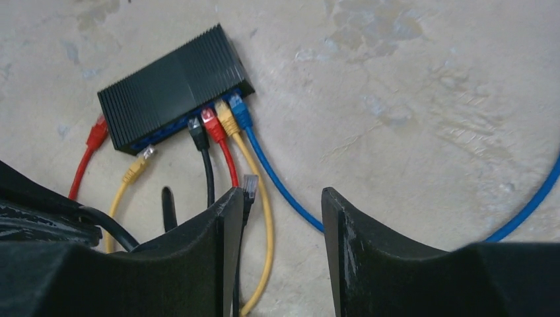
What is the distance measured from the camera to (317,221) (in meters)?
0.24

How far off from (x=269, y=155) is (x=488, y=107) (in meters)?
0.19

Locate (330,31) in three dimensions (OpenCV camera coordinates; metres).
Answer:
(0.043, -0.125, 0.273)

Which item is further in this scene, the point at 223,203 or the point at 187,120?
the point at 187,120

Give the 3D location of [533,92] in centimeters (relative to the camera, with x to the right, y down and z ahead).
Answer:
(20.2, -5.7, 23.1)

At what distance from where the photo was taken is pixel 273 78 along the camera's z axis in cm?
27.6

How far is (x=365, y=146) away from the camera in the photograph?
249mm

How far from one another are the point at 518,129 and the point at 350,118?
13.3cm

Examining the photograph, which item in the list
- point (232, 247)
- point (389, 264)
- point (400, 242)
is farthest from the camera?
point (232, 247)

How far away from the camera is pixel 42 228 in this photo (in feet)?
0.48

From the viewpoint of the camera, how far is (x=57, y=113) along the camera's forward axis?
0.32 metres

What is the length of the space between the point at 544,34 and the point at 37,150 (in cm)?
50.6

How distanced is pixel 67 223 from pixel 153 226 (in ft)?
0.40

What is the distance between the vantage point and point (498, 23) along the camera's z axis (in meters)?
0.24

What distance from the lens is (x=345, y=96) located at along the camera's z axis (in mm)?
259

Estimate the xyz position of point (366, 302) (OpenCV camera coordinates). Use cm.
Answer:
(1.9, 3.3, 6.7)

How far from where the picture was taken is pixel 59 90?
0.32 metres

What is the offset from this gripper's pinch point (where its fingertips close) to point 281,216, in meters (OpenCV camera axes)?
(-0.001, 0.021, 0.104)

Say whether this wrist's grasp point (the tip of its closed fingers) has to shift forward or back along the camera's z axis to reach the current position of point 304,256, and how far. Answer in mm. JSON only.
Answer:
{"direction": "forward", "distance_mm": 95}

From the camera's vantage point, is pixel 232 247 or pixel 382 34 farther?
pixel 382 34

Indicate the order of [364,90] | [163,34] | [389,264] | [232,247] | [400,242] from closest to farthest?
[389,264]
[400,242]
[232,247]
[364,90]
[163,34]

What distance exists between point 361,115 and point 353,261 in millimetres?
196

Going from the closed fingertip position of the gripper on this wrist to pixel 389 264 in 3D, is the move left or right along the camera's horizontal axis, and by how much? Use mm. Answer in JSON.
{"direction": "right", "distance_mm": 21}

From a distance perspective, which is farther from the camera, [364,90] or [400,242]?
[364,90]

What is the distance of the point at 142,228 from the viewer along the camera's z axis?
276 millimetres

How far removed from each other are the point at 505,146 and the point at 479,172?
0.096 ft

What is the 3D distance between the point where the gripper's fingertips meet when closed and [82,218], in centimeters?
11.6
